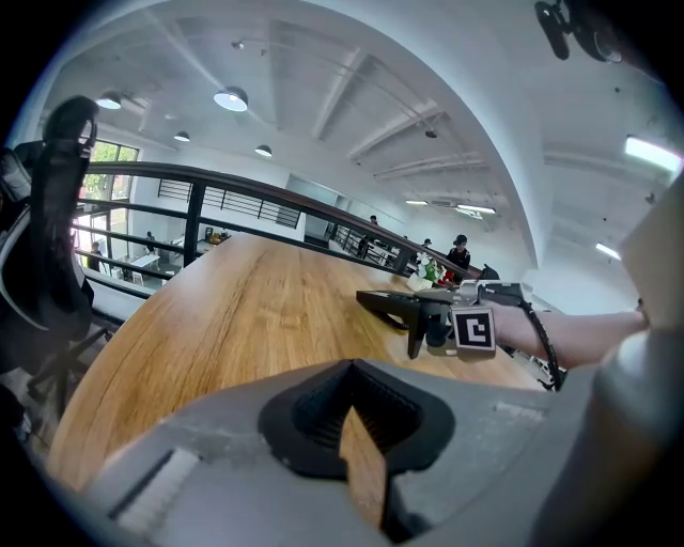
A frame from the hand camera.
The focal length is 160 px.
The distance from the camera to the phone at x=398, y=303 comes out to 31.0 cm.
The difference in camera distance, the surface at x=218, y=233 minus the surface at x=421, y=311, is 331.8 cm.
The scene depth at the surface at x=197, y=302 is 20.0 cm.
